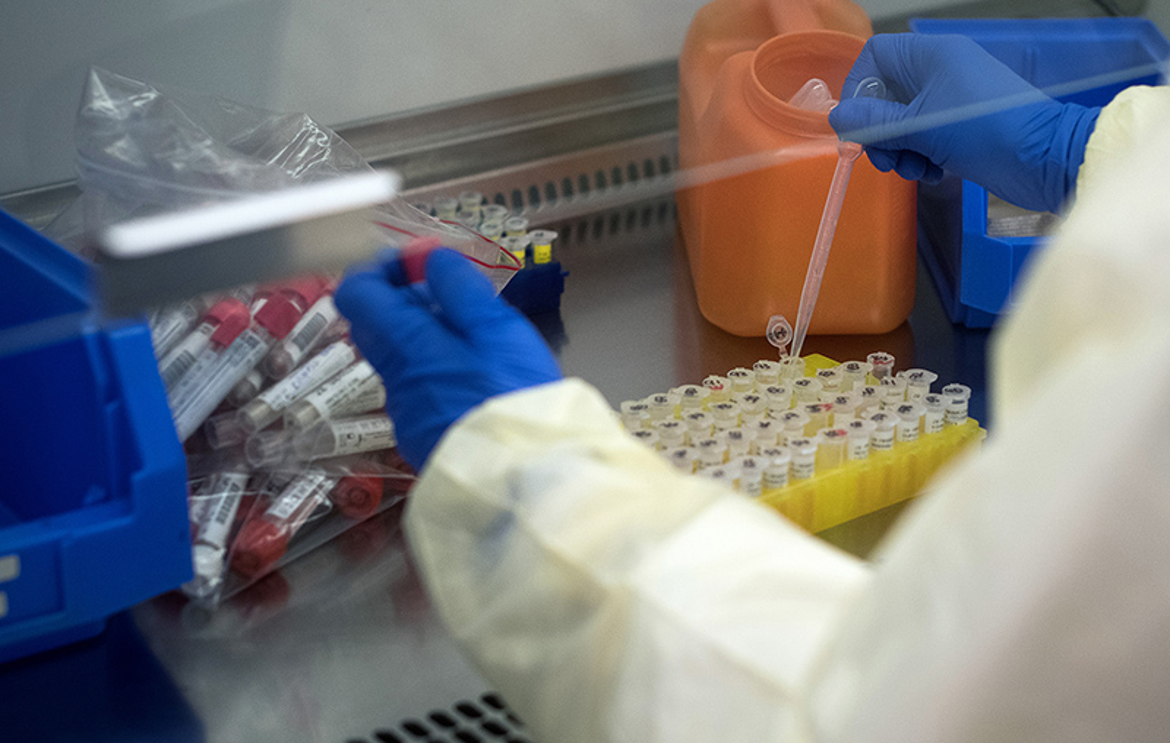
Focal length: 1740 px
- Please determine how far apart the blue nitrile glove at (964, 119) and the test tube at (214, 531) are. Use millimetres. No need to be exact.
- They're about 438mm apart.
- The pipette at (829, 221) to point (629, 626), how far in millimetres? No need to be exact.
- Straight line: 426mm.
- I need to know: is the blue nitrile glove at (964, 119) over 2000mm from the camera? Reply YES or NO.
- NO
